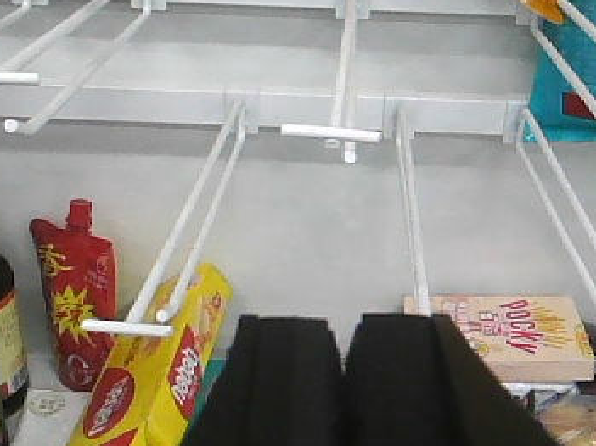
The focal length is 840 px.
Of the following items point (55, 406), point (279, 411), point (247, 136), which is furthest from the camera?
point (55, 406)

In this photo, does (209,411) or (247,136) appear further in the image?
(247,136)

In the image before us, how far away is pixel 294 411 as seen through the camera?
0.10m

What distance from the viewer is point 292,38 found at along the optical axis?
0.64 meters

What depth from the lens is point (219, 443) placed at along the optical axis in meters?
0.09

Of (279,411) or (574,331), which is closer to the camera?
(279,411)

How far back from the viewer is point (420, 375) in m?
0.11

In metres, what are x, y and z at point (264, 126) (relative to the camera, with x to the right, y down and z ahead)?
(-0.027, -0.076, 0.655)

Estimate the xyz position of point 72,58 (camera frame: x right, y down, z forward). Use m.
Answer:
(-0.176, -0.129, 0.654)

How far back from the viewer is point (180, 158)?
0.70 meters

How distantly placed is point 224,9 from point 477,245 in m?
0.30

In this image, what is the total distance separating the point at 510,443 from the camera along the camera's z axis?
86mm

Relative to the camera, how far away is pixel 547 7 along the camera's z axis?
0.54 meters

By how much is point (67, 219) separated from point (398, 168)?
278 mm

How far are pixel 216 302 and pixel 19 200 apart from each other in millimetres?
188

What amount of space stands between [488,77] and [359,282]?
22.4 cm

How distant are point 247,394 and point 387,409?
0.055ft

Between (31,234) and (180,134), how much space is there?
0.17 m

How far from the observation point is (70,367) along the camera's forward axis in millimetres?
753

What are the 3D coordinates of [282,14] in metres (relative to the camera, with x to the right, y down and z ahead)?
(-0.012, -0.161, 0.633)

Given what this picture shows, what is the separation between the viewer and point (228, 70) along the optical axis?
0.66 meters

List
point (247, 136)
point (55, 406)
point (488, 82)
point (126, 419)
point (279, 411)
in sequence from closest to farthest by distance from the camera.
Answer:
point (279, 411) → point (126, 419) → point (488, 82) → point (247, 136) → point (55, 406)

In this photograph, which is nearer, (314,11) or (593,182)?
(314,11)
